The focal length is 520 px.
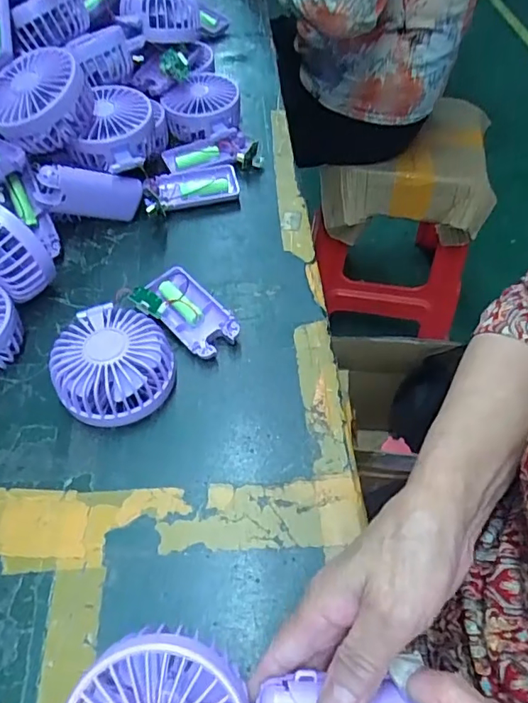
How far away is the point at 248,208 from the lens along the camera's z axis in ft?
1.715

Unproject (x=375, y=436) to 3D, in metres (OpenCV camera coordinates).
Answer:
(0.251, 0.192, 1.164)

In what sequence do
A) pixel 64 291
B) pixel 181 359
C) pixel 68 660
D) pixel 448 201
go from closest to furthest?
pixel 68 660, pixel 181 359, pixel 64 291, pixel 448 201

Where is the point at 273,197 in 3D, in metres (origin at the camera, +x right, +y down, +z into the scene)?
(0.010, -0.161, 0.538)

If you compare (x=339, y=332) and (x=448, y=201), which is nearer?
(x=448, y=201)

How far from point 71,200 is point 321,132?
67.9cm

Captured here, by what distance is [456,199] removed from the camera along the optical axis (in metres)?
1.006

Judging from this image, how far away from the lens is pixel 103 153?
0.466m

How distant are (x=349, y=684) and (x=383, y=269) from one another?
149.0 cm

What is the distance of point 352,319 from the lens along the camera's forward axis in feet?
4.200

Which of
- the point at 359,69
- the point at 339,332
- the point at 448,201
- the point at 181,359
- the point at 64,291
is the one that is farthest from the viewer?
the point at 339,332

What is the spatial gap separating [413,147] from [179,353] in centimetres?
81.9

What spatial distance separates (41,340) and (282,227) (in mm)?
248

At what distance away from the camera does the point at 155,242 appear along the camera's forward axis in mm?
501

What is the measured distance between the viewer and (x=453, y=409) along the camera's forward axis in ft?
1.003

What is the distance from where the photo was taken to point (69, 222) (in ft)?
1.663

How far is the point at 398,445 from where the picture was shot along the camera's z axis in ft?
3.043

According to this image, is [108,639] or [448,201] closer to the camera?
[108,639]

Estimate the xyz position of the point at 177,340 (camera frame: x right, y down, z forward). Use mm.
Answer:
(-72, -9, 426)

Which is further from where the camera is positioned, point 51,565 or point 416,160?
point 416,160

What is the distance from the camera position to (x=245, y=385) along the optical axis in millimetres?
401

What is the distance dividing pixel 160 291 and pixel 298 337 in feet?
0.412
